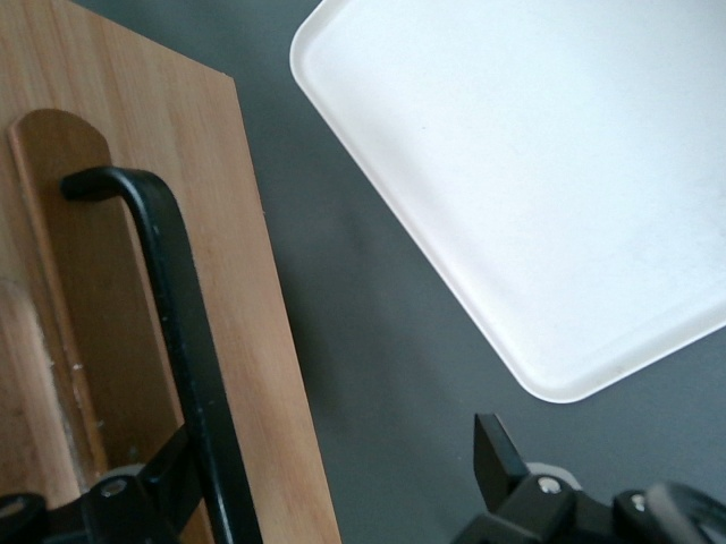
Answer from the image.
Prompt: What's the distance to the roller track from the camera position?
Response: I can't tell, because I don't see any roller track.

